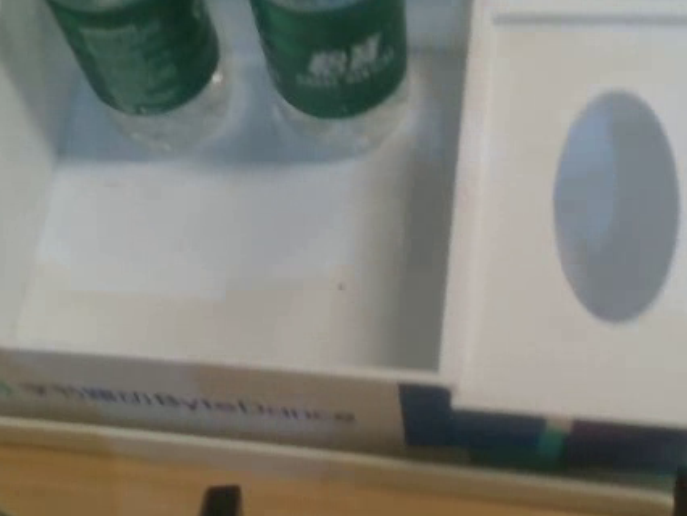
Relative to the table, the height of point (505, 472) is 18 millimeters.
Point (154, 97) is 47 millimeters above the table.
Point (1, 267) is 27 millimeters above the table.
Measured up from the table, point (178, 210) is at 0 millimeters.
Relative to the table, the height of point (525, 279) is 75 millimeters.
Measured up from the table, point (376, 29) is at 78 millimeters.
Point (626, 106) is 74 millimeters above the table.
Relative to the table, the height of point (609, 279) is 73 millimeters.
